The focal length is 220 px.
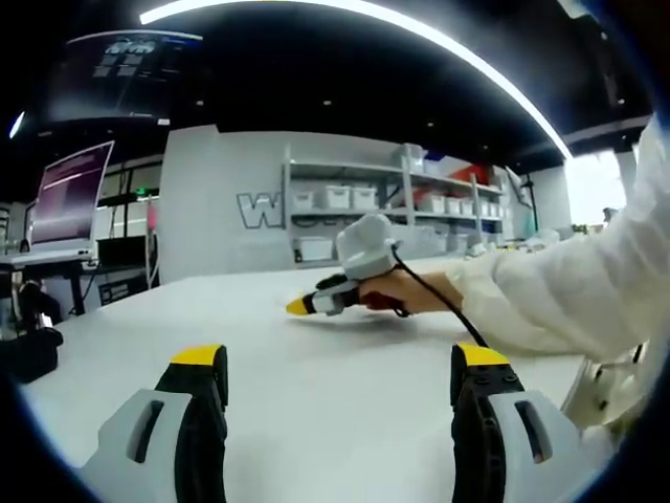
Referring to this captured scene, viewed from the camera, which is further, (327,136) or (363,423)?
(327,136)

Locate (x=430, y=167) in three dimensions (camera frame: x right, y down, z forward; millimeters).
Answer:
(1269, -1164, 2738)

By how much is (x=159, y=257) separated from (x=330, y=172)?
240.9cm

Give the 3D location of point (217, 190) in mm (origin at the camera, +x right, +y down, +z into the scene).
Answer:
(-1547, -768, 2423)

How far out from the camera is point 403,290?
0.284 meters

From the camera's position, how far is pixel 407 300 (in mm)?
284

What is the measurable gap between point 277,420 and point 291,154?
3.001 metres

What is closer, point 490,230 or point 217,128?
point 217,128

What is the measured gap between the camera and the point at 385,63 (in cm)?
176.8

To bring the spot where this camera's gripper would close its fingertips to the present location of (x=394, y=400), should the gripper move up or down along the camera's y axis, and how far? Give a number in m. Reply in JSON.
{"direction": "down", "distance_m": 0.062}

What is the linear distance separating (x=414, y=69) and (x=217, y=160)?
271.3cm

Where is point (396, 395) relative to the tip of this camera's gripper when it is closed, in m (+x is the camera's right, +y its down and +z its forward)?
(0.047, 0.062, 0.017)

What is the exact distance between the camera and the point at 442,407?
116 mm

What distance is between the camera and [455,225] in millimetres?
3035

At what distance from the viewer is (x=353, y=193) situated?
2.124 meters

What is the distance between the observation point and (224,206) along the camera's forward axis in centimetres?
244.8

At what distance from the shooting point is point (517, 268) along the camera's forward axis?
7.11 inches

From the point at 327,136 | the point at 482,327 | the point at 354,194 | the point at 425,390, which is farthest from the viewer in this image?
the point at 327,136

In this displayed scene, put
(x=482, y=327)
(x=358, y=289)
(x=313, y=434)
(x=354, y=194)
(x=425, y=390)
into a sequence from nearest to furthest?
(x=313, y=434), (x=425, y=390), (x=482, y=327), (x=358, y=289), (x=354, y=194)

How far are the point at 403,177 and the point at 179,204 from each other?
9.384 feet

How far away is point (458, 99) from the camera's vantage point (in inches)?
85.80

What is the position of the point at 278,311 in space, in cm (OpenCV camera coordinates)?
(-11.4, 11.4, 39.5)

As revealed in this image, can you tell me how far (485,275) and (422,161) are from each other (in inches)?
113.59

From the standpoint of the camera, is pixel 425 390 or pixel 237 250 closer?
pixel 425 390

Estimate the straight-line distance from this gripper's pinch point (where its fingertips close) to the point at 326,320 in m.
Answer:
0.228

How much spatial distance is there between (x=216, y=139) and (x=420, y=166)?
279.2cm

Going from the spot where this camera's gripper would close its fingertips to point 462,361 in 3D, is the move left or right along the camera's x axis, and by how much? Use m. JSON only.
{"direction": "right", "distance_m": 0.061}
